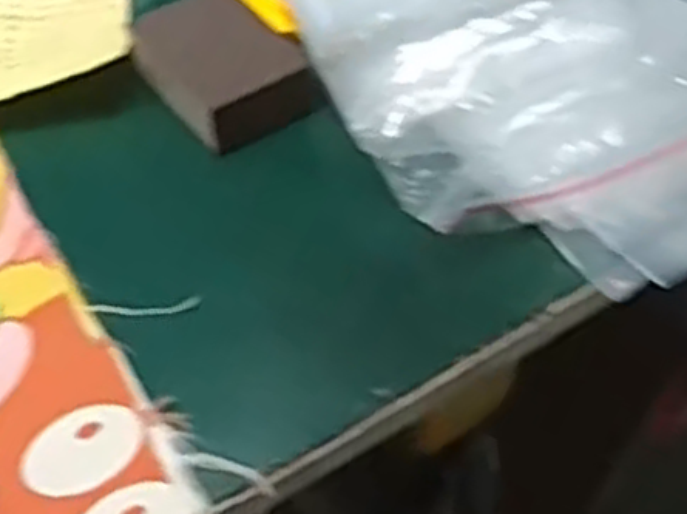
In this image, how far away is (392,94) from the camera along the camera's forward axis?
1.339ft

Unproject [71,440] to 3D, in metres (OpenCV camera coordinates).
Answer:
(-0.088, 0.058, 0.356)

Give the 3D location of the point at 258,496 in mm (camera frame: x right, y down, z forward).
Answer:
(-27, 74, 353)

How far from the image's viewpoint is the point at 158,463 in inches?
13.91

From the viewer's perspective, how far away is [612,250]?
40.3cm

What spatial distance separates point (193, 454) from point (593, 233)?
6.49 inches

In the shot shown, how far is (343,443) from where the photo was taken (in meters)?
0.366

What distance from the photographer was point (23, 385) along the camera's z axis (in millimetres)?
369

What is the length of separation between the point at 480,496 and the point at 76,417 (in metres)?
0.422

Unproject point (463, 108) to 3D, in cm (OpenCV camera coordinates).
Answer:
(4.7, -5.9, 42.7)

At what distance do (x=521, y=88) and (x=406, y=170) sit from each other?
61mm

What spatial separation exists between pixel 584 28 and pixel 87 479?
0.850ft

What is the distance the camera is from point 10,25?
1.589ft

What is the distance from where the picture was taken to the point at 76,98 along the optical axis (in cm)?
45.3

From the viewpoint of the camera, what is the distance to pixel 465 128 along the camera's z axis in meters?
0.424

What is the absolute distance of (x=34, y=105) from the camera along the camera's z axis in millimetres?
448
